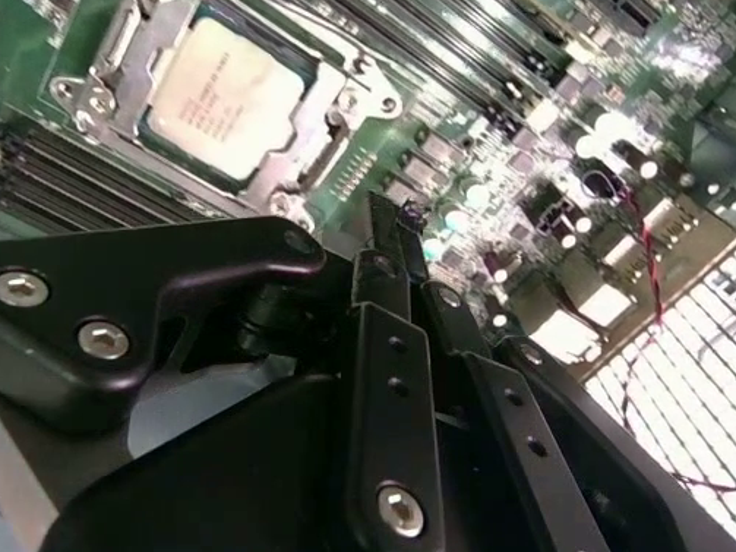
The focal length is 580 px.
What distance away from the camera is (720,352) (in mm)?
185

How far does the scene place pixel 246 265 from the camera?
0.10 m

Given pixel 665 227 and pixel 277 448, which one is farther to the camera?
pixel 665 227

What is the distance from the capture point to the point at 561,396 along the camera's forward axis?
11.0 cm

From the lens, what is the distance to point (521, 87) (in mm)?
192

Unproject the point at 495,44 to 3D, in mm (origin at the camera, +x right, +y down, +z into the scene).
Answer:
(41, -76, 189)

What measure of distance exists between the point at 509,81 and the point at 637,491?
14.1 cm

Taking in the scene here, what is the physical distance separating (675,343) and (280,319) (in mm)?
152

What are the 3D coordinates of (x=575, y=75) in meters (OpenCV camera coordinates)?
(0.067, -0.065, 0.189)

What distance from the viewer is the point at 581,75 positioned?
7.56 inches

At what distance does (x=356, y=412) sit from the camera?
2.96 inches

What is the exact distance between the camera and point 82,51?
18.2 centimetres

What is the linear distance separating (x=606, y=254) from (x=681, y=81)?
0.213ft

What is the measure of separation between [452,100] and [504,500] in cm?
15.2

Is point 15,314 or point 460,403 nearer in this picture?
point 15,314

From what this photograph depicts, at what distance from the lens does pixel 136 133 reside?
191mm

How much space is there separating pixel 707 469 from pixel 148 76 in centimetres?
20.7

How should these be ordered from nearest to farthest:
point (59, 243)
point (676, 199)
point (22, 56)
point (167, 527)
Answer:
point (167, 527), point (59, 243), point (22, 56), point (676, 199)

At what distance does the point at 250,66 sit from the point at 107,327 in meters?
0.13

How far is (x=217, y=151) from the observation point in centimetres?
19.5

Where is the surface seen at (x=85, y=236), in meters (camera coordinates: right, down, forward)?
(-0.041, -0.006, 0.082)

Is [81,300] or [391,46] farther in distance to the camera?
[391,46]

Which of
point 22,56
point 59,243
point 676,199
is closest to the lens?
point 59,243
